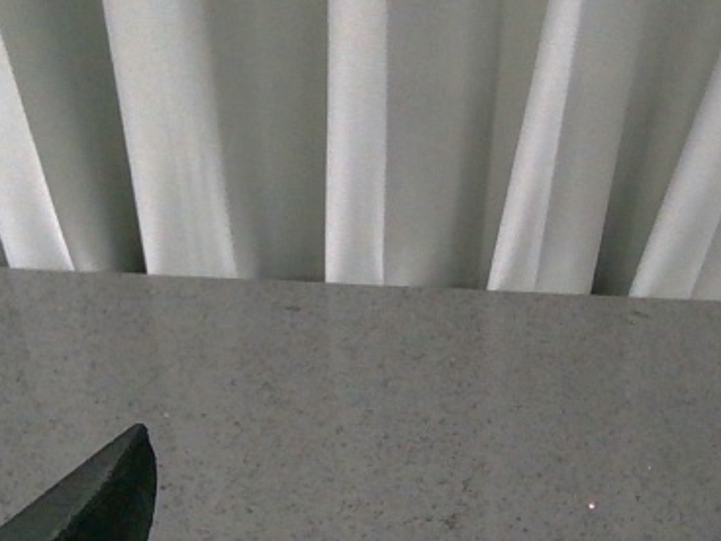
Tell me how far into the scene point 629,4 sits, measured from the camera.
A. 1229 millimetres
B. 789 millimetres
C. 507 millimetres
C
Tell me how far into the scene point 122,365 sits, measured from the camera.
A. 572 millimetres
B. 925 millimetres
A
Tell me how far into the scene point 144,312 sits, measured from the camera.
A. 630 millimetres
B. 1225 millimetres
A
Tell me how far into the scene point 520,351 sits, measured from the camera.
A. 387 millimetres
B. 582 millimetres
B
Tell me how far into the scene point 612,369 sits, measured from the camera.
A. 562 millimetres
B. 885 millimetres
A
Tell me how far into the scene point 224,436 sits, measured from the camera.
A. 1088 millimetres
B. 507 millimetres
B
